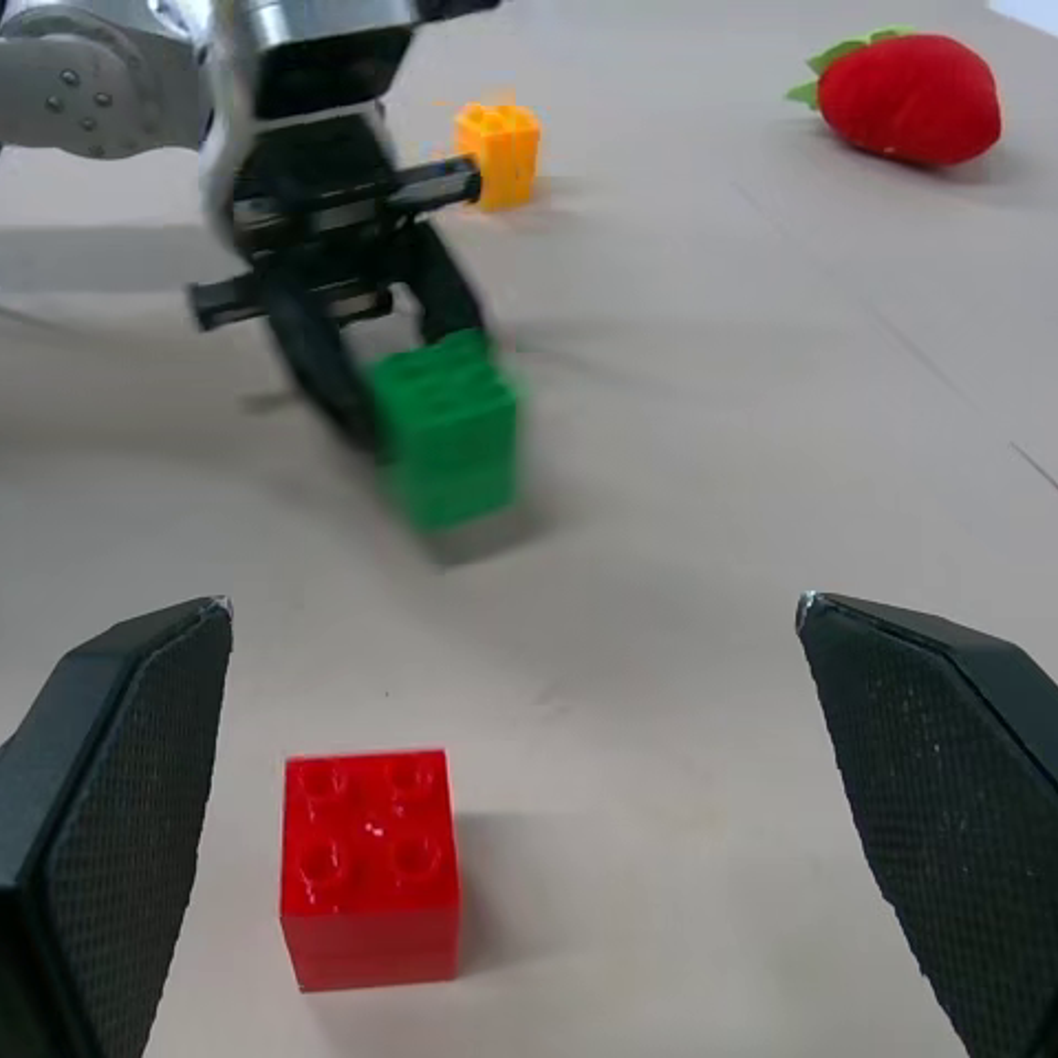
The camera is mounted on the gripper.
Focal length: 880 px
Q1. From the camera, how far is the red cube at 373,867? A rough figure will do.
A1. 15 centimeters

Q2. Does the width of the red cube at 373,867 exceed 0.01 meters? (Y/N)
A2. Y

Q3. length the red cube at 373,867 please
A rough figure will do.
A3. 4 centimeters

